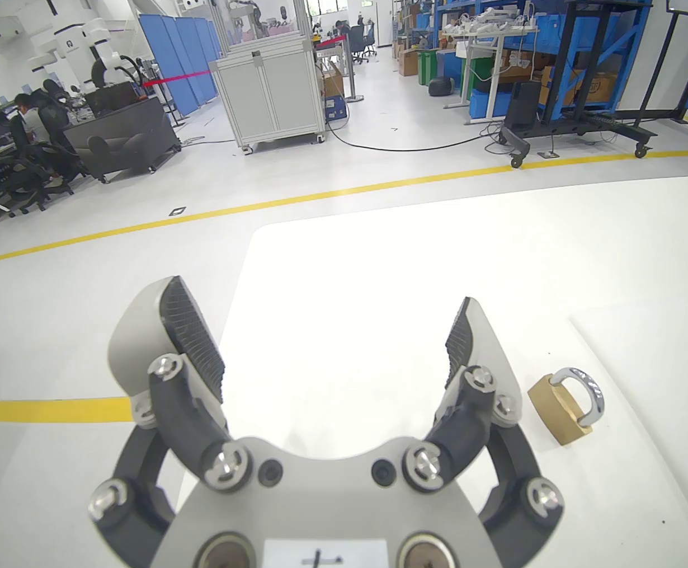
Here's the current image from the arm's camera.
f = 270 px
Prompt: Distance of point column 255, row 58 from the lens?
Response: 7.7 feet, roughly.

Prompt: Find the distance between point column 212, row 71 and point column 274, row 39.
Response: Roughly 2.2 feet in a straight line.

Prompt: Point column 434, row 317 is how far from the camera?
Response: Somewhere near 1.0 feet.

Prompt: Is point column 274, row 39 nearer the camera than point column 94, row 92, or is it the reverse?
Response: Point column 274, row 39, it seems.

Prompt: Guess how far point column 154, row 106 is from the lens.
Response: Point column 154, row 106 sits about 10.1 feet away.

Prompt: the depth at point column 212, row 71?
Response: Somewhere near 7.9 feet.

Prompt: If you measured straight from point column 255, row 58 to point column 434, row 317 with a ruler, what would you get?
Response: ~10.1 feet

